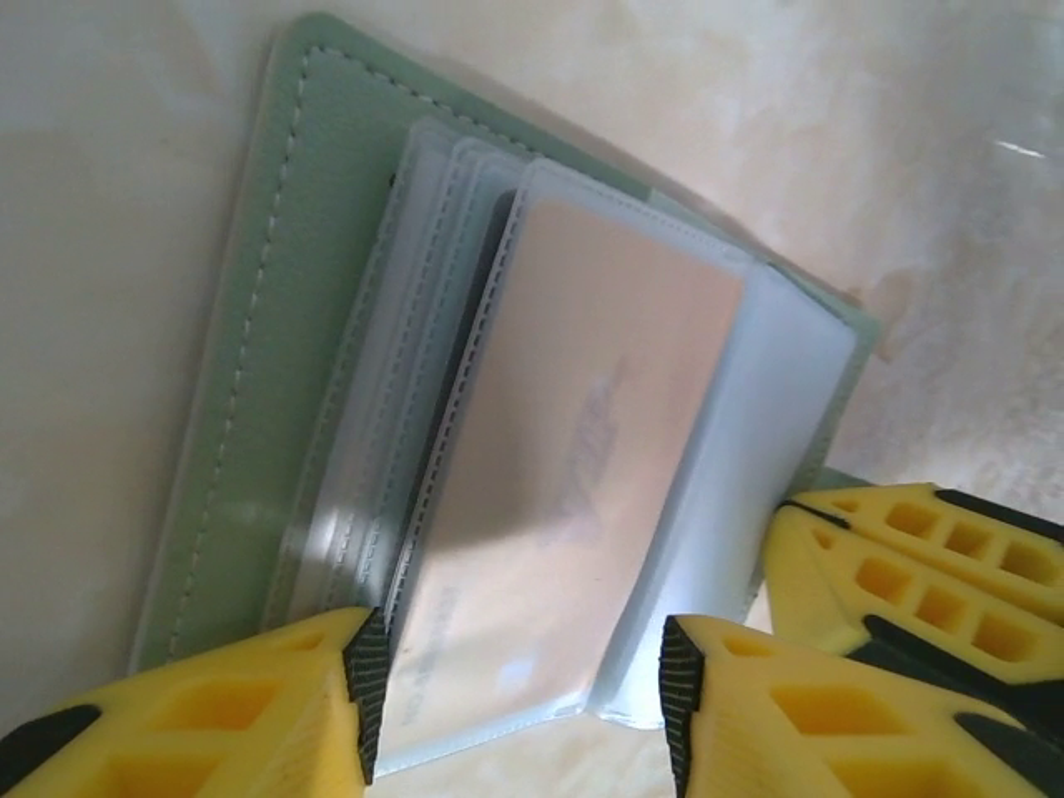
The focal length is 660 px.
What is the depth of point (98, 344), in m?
0.070
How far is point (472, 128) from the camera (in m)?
0.086
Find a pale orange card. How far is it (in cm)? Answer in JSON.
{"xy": [604, 344], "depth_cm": 10.5}
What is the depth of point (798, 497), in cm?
16.9
